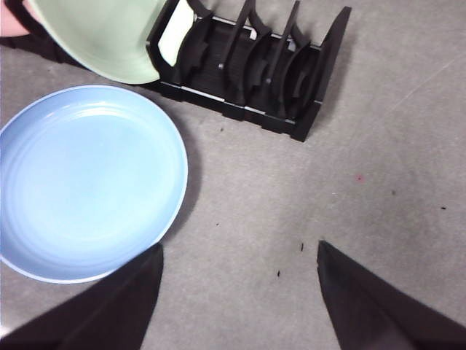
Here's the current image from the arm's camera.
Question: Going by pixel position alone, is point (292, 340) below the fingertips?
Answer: yes

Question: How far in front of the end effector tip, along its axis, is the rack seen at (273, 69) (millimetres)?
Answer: 214 mm

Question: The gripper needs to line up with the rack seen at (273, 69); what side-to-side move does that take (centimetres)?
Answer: 3.1 cm right

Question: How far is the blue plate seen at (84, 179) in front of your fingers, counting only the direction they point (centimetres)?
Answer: 21.1 cm

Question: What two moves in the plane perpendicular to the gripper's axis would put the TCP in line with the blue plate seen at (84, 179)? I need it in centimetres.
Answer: 16.0 cm left; 5.6 cm down

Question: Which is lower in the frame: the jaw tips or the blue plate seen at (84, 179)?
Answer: the jaw tips

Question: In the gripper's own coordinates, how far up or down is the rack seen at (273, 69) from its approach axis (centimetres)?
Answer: 5.2 cm up

